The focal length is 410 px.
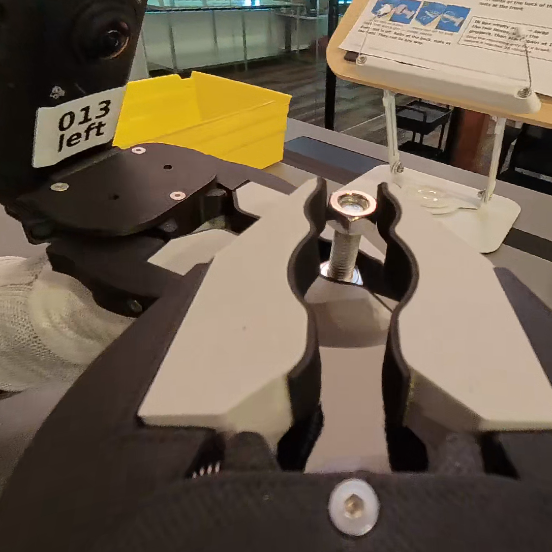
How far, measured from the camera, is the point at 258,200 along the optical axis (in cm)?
18.3

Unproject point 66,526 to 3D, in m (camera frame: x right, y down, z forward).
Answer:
(-0.025, 0.030, 0.061)

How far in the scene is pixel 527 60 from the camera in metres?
0.355

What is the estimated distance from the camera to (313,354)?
0.249ft

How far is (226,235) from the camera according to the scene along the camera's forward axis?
6.45 inches

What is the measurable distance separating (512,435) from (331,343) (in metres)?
0.087

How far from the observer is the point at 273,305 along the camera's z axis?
0.086 metres

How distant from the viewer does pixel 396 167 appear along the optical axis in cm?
56.3

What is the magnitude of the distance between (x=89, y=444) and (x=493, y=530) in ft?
0.184

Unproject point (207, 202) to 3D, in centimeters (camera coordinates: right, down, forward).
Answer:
(-2.8, -3.4, 18.7)

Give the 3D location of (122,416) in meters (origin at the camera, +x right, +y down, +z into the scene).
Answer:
(-0.022, 0.021, 0.072)

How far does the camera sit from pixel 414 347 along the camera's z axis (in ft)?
0.241

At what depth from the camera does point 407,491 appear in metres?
0.053

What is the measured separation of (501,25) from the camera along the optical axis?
0.378 metres
